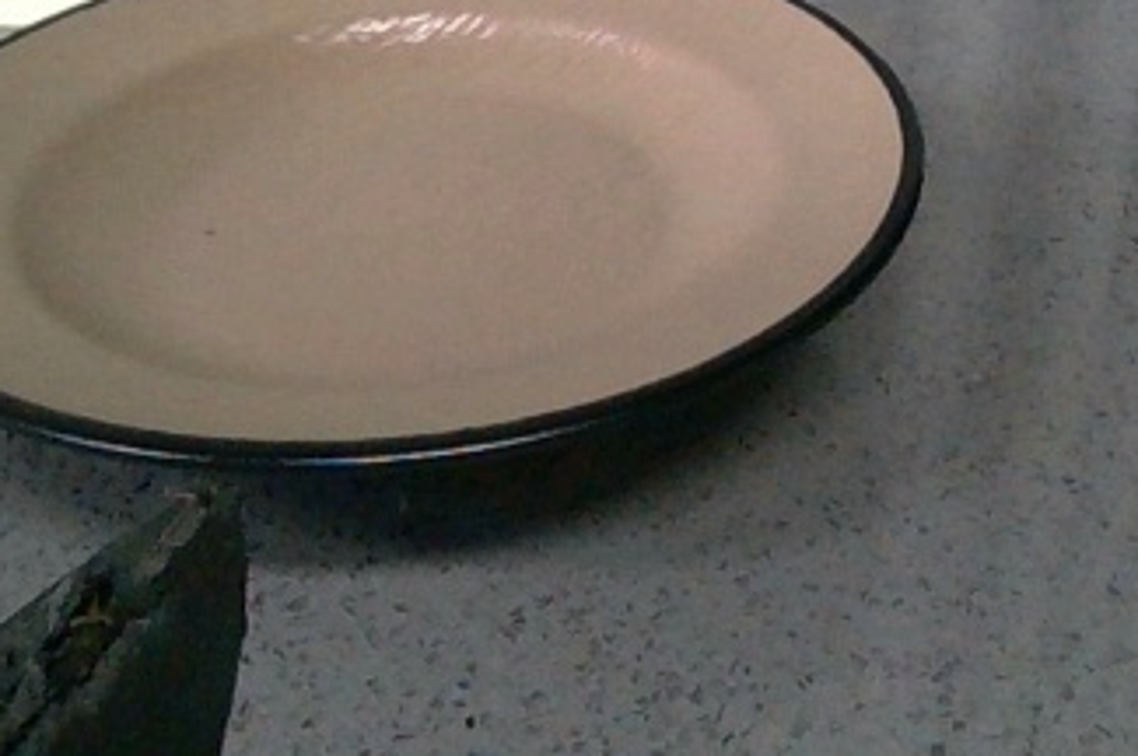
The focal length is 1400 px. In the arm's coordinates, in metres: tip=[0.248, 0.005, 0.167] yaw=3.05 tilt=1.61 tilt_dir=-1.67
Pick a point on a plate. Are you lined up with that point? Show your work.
Plate: pixel (421, 197)
Where the gripper would land, going straight down: below the picture
Offset right in the picture ≈ -0.070 m
Offset up in the picture ≈ 0.224 m
Picture right, in the arm's axes = (cos(yaw), sin(yaw)) = (cos(3.05), sin(3.05)) = (-0.996, 0.091)
Picture up, in the arm's axes = (-sin(yaw), cos(yaw)) = (-0.091, -0.996)
Move = offset right × picture right + offset up × picture up = -0.070 × (-0.996, 0.091) + 0.224 × (-0.091, -0.996) = (0.049, -0.229) m
Goal = tip + move = (0.248, 0.005) + (0.049, -0.229) = (0.297, -0.224) m
Length of the move = √(0.049² + (-0.229)²) = 0.234 m
Lined up (within 0.02 m)? 0.234 ≥ 0.02, so no
